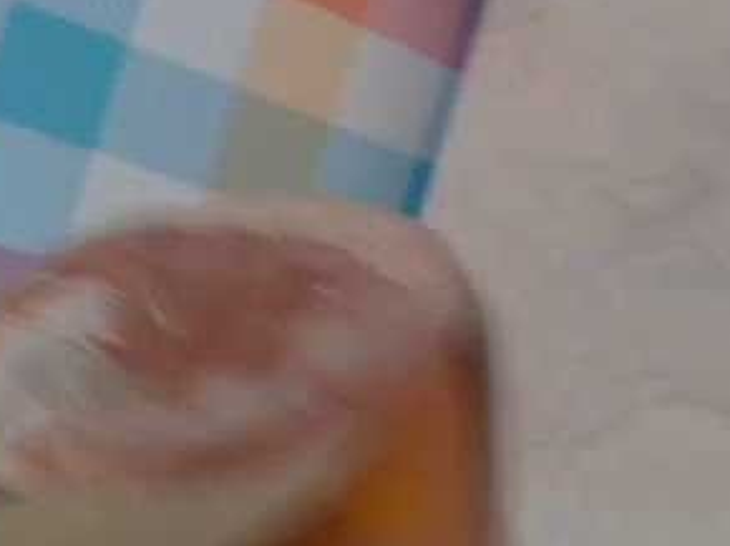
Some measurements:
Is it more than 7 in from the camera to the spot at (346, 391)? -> no
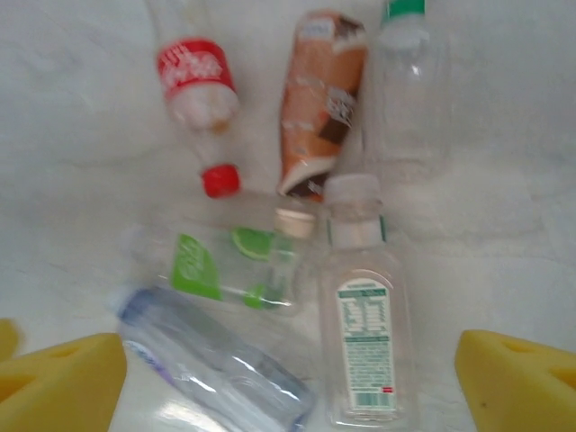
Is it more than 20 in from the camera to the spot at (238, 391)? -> no
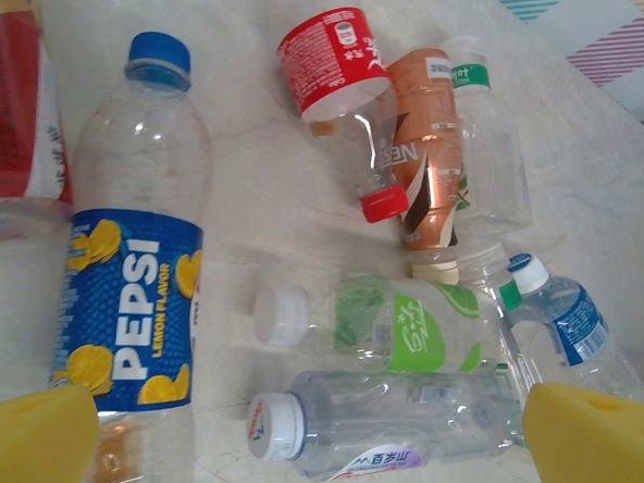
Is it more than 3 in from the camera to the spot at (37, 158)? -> yes
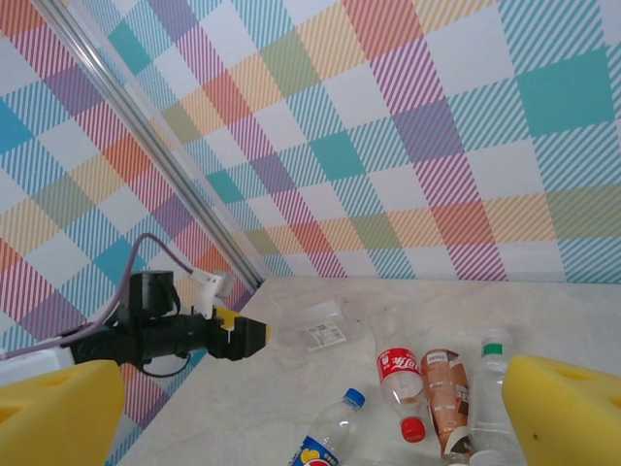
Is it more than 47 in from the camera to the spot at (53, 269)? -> no
